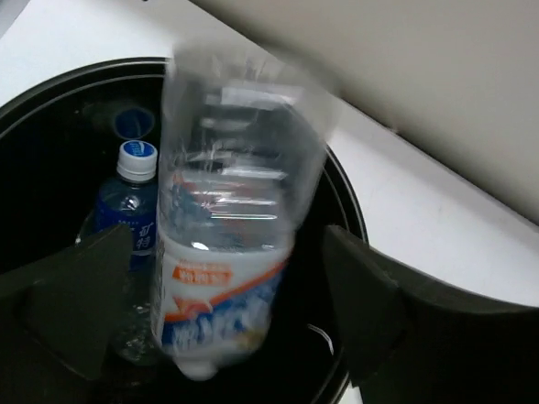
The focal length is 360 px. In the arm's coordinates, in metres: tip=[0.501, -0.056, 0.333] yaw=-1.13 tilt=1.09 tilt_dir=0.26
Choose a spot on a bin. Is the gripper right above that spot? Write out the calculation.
Bin: pixel (7, 151)
Going straight down, the gripper lands at: (155, 249)
Offset right in the image ≈ -0.104 m
Offset up in the image ≈ 0.047 m
Image right, in the arm's axes = (cos(yaw), sin(yaw)) = (cos(-1.13), sin(-1.13)) = (0.427, -0.904)
Image up, in the arm's axes = (-sin(yaw), cos(yaw)) = (0.904, 0.427)
Move = offset right * image right + offset up * image up = -0.104 * (0.427, -0.904) + 0.047 * (0.904, 0.427) = (-0.002, 0.114) m
Target = tip + move = (0.501, -0.056) + (-0.002, 0.114) = (0.499, 0.058) m
Distance to move = sqrt((-0.002)^2 + 0.114^2) = 0.114 m
Lined up (within 0.02 m)? 0.114 >= 0.02, so no
